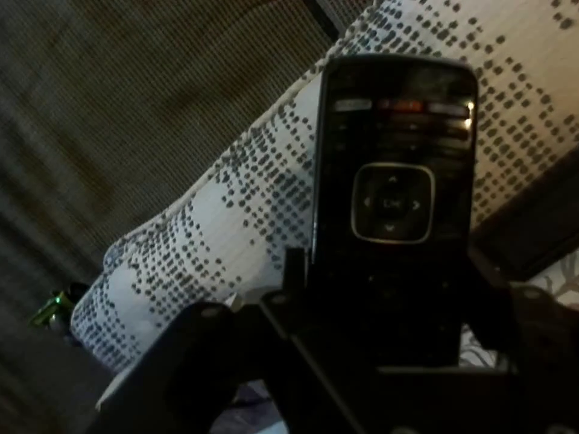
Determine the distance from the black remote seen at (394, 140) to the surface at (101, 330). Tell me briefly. My estimate is 36.1 cm.
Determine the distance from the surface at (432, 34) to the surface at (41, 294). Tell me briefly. My estimate is 56.2 cm.
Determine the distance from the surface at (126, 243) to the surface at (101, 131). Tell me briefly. My estimate is 12.9 cm.
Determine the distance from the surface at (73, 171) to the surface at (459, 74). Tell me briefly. My estimate is 48.5 cm.
